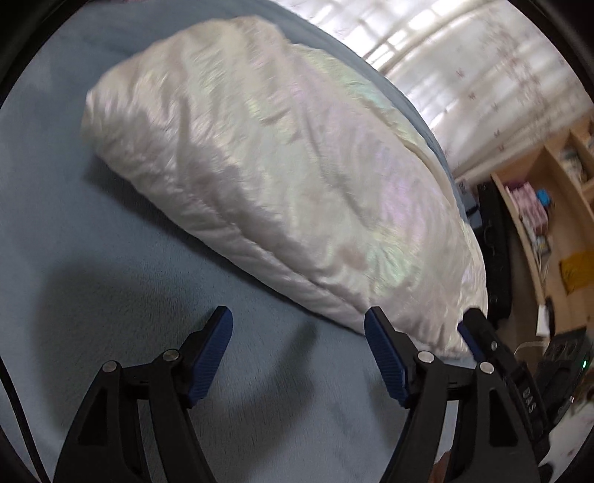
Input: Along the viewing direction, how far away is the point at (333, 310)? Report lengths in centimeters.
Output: About 14.9 cm
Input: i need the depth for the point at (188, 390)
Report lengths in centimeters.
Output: About 6.0 cm
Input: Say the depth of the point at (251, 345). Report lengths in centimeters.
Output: About 11.7 cm
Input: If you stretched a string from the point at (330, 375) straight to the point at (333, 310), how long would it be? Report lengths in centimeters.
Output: About 4.6 cm
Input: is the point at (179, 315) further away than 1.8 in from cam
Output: Yes
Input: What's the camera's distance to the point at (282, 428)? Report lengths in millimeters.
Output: About 107 mm
